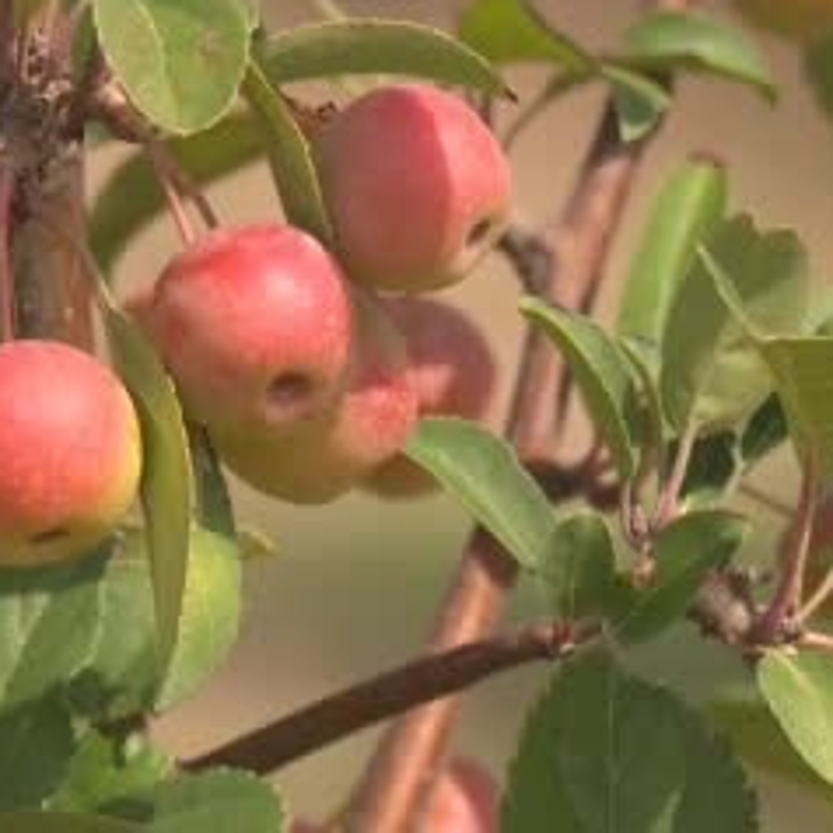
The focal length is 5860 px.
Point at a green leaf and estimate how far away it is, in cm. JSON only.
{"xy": [159, 477], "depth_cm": 81.4}
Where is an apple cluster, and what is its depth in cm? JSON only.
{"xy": [71, 421], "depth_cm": 79.8}
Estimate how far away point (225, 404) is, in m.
0.82
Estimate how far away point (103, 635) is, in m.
0.88
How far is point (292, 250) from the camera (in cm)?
82.1
